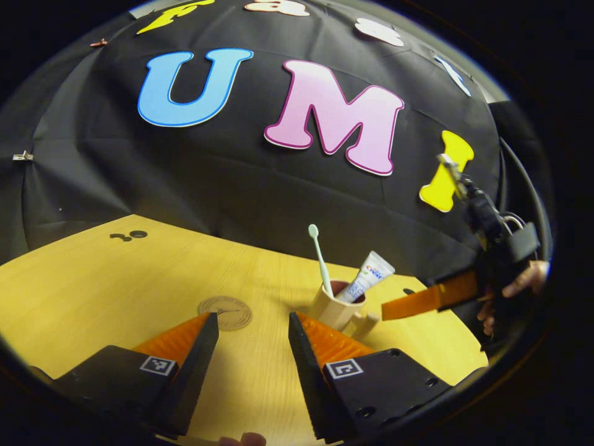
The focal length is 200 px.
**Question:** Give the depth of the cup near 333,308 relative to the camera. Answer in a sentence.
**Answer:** I'd estimate 24.3cm.

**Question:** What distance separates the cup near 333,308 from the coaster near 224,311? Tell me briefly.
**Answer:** Roughly 17.2cm in a straight line.

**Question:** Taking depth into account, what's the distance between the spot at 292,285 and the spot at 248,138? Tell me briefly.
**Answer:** Best guess: 41.2cm.

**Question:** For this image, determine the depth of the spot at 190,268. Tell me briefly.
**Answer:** Looks like 36.9cm.

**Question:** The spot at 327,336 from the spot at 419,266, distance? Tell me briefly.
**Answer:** Close to 72.6cm.

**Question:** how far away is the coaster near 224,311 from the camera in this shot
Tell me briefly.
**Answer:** Maybe 27.6cm.

